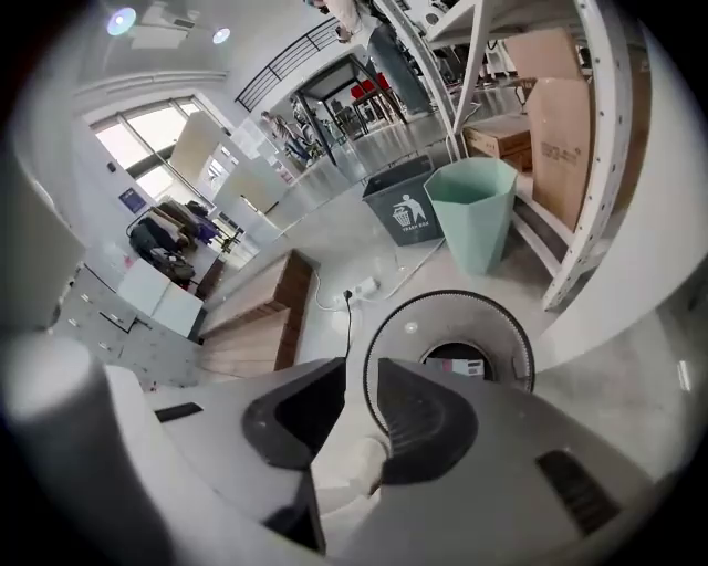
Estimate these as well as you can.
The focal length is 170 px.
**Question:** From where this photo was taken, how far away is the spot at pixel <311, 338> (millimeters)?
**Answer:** 714

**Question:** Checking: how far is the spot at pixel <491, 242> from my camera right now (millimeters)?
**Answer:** 347

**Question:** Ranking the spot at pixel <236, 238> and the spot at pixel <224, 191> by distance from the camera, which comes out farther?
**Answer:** spot at pixel <236, 238>

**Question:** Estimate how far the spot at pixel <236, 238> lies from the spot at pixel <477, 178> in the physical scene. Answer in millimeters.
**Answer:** 3744

